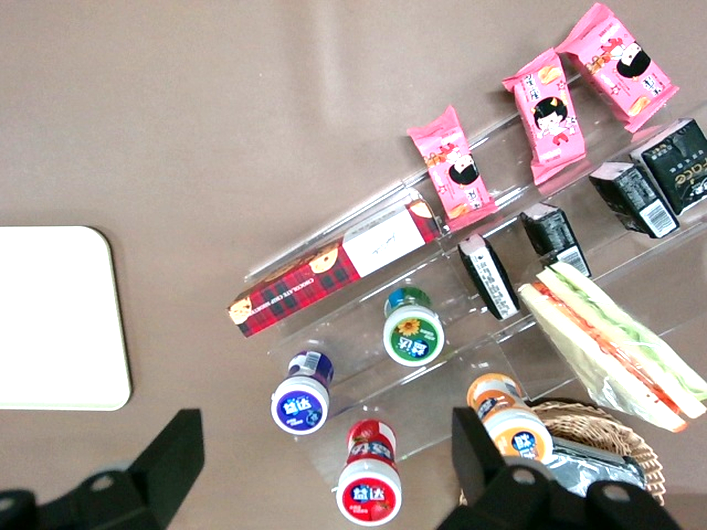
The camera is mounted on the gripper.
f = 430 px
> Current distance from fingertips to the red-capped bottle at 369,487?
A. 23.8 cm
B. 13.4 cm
A. 23.8 cm
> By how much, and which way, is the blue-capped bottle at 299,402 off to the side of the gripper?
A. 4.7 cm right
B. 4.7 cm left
B. 4.7 cm left
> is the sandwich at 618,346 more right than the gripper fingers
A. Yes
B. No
A. Yes
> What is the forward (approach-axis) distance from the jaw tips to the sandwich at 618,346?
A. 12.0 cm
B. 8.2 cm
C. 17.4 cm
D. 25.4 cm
C. 17.4 cm
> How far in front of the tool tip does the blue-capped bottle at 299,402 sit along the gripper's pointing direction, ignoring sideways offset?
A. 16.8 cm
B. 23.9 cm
B. 23.9 cm
